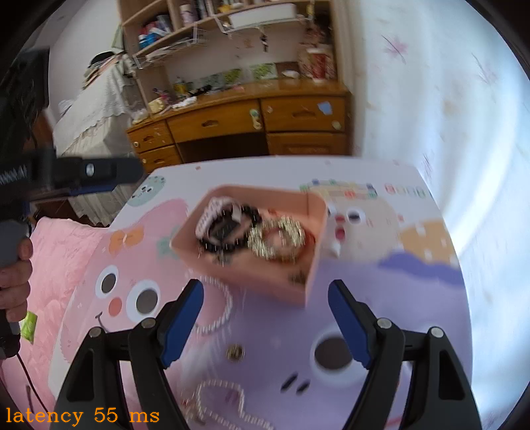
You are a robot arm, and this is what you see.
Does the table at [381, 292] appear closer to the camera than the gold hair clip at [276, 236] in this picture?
yes

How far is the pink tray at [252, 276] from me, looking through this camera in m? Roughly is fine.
0.19 meters

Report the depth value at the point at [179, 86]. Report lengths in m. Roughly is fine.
1.05 meters

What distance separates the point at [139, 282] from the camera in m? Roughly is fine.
0.26 meters

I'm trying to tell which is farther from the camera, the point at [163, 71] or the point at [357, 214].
the point at [163, 71]

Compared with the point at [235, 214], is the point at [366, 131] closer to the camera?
no

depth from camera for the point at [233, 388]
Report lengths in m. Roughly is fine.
0.15 meters

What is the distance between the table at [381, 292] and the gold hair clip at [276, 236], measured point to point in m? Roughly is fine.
0.15 meters

